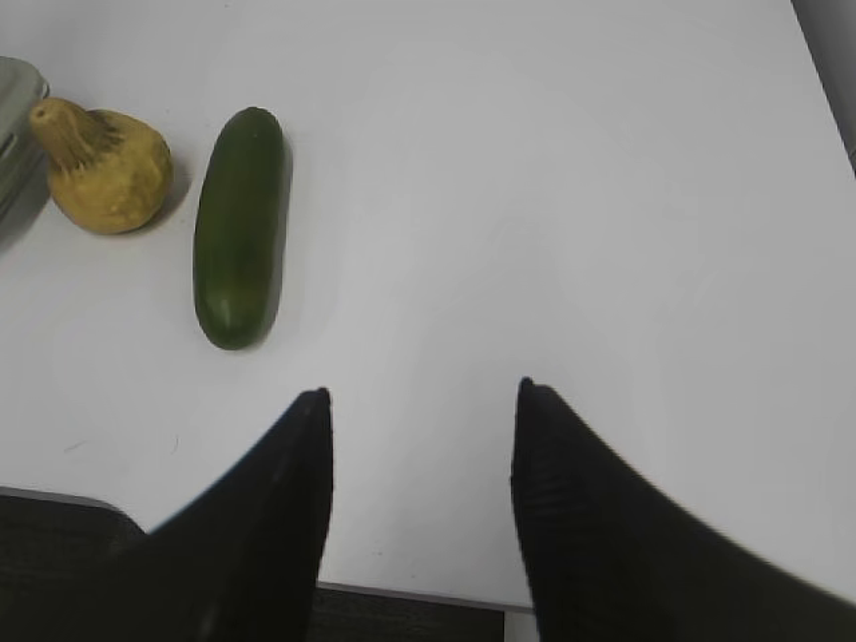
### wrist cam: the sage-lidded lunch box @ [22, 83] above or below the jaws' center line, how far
Up 25 mm.

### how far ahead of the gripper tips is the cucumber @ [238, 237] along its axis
252 mm.

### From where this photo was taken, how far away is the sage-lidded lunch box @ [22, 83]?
399 mm.

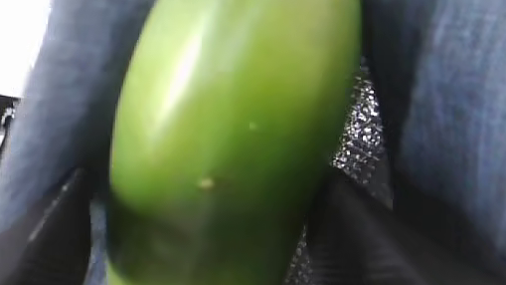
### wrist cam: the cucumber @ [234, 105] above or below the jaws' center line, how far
Up 37 mm.

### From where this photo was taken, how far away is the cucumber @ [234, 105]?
86 mm.

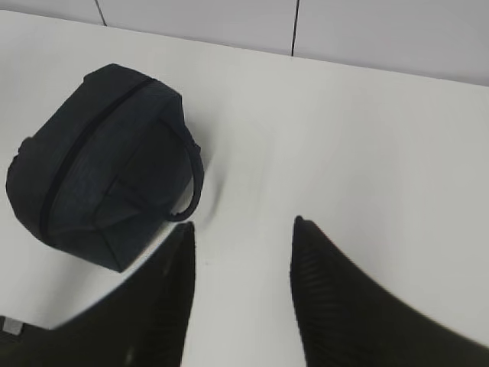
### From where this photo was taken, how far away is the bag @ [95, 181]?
352 mm.

